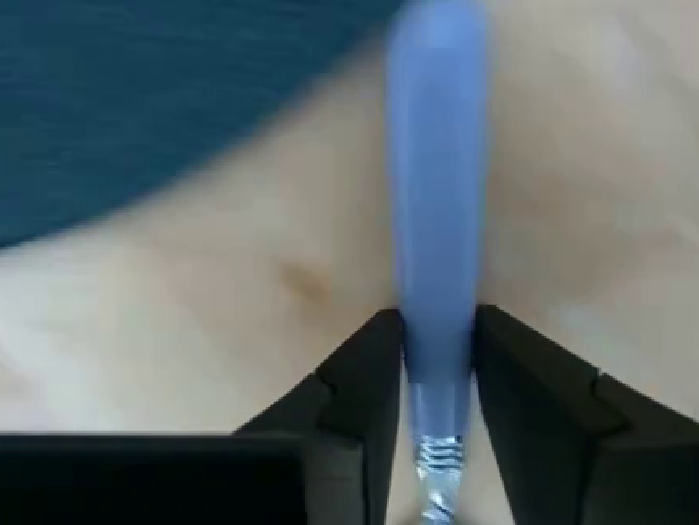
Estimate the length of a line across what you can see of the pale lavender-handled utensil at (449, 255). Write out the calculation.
Physical span ≈ 1.6 cm
Opposite edges: (394, 255), (480, 255)
Span in the image = 480 − 394 = 86 px
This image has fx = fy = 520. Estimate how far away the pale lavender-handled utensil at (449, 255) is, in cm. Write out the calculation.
Distance from the camera = focal length × physical span / span in the image = 520 × 1.6 / 86 = 9.7 cm
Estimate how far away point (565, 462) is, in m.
0.064
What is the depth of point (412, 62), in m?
0.087
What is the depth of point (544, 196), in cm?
10.2
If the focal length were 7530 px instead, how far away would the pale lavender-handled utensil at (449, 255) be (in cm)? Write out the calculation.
Distance from the camera = focal length × physical span / span in the image = 7530 × 1.6 / 86 = 140.1 cm
